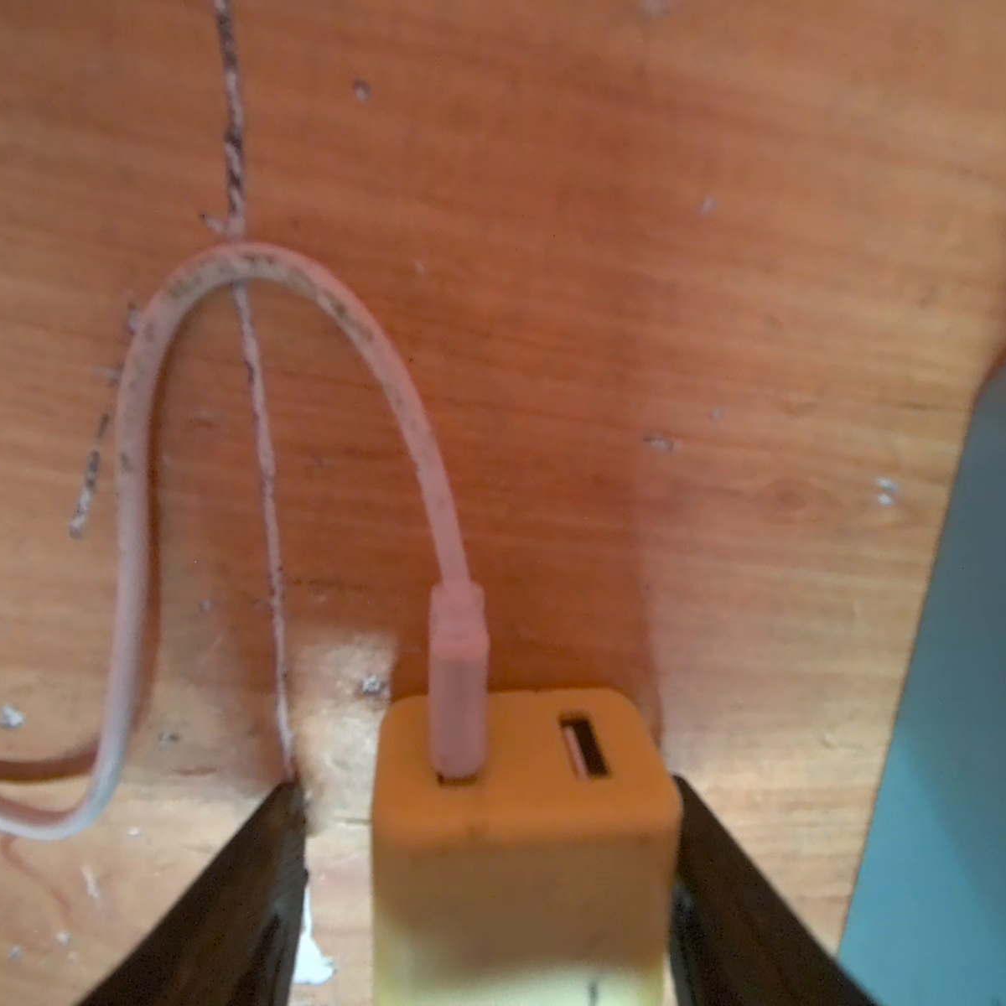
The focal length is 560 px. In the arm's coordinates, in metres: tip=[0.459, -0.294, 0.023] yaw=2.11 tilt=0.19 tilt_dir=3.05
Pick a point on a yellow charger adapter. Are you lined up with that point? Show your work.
Yellow charger adapter: at (526, 857)
Going straight down, the gripper lands at: (471, 805)
Offset right in the picture ≈ 0.004 m
Offset up in the picture ≈ 0.016 m, ignoring height (the point only appears below the landing spot because of the viewpoint)
Picture right, in the arm's axes = (cos(yaw), sin(yaw)) = (cos(2.11), sin(2.11)) = (-0.513, 0.858)
Picture up, in the arm's axes = (-sin(yaw), cos(yaw)) = (-0.858, -0.513)
Move = offset right × picture right + offset up × picture up = 0.004 × (-0.513, 0.858) + 0.016 × (-0.858, -0.513) = (-0.016, -0.005) m
Target = tip + move = (0.459, -0.294) + (-0.016, -0.005) = (0.443, -0.299) m
Distance to move = √((-0.016)² + (-0.005)²) = 0.017 m
Lined up (within 0.02 m)? 0.017 < 0.02, so yes
